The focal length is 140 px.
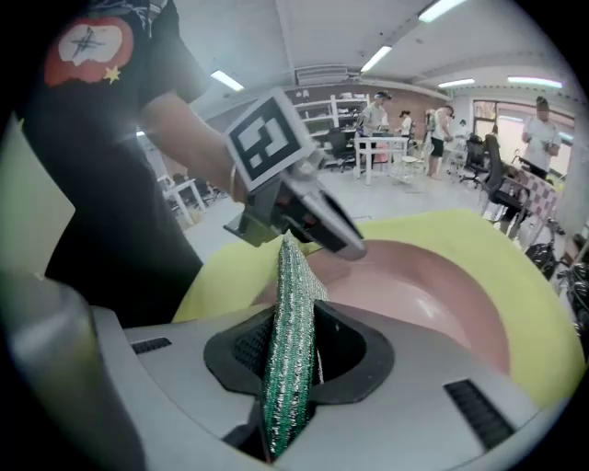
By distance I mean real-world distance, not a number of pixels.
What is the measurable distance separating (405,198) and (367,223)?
2.230 m

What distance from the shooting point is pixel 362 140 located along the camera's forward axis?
6.605 ft

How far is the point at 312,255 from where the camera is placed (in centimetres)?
16.7

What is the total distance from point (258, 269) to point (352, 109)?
4733 millimetres

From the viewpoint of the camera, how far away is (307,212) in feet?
0.451

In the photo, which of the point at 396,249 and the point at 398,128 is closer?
the point at 396,249

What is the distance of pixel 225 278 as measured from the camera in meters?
0.209

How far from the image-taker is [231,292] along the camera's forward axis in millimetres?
186

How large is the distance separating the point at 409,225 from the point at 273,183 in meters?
0.256

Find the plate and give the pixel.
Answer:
(433, 294)

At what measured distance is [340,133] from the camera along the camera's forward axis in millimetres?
3239

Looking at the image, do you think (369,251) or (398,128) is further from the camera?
(398,128)

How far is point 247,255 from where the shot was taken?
24.1 centimetres

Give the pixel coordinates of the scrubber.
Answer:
[288,341]

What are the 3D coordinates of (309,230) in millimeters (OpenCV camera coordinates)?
(9, -4, 146)

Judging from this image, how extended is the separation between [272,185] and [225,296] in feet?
0.571

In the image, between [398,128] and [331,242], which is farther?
[398,128]

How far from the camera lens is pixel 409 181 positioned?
7.266ft

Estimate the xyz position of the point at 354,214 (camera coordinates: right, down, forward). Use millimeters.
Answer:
(698, -256, 1747)
